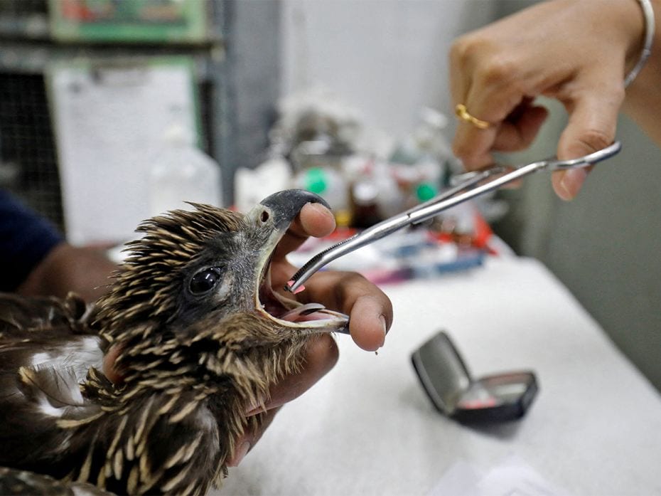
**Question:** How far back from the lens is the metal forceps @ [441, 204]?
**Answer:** 31.3 centimeters.

